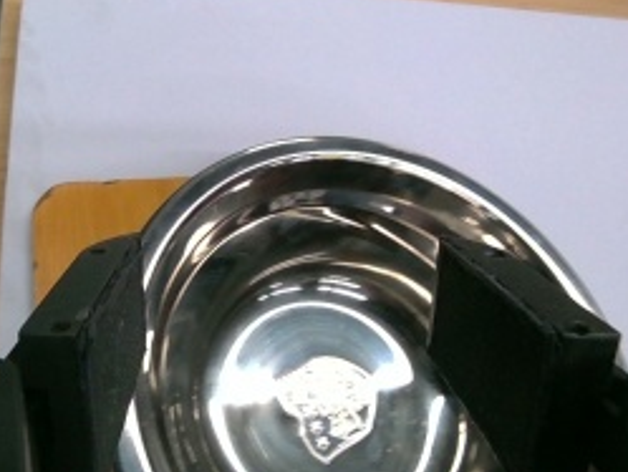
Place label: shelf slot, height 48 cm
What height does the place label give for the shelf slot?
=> The label gives a height of 48 cm.
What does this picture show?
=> A shiny metal bowl sits between two black gripper jaws, partly covering an orange-brown board on a white surface.
How far is the spot at x=54, y=190 from where the picture was taken?
=> About 18.3 cm
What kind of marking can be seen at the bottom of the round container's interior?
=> There is a pale, shield-like emblem with small dark details.
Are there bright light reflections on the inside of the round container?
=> Yes, there are.
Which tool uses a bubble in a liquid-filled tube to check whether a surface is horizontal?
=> A spirit level
